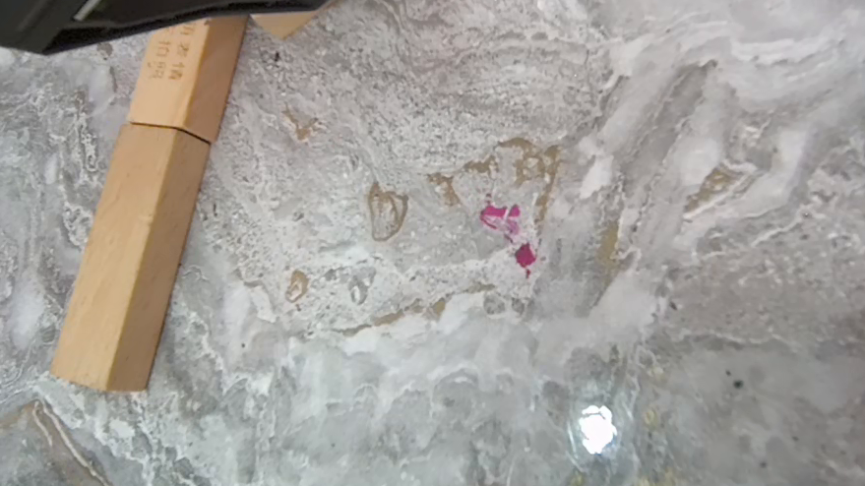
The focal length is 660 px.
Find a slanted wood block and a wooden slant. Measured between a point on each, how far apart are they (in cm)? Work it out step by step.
Slanted wood block: at (149, 200), depth: about 20.1 cm
Wooden slant: at (181, 89), depth: about 20.6 cm
Difference across the image: about 3.3 cm
Depth difference = 20.6 - 20.1 = 0.5 cm
Straight-line distance = sqrt(difference across the image^2 + depth difference^2) = sqrt(3.3^2 + 0.5^2) = 3.3 cm
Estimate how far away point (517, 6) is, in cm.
18.9
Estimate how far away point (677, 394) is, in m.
0.154
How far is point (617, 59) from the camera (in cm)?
17.6
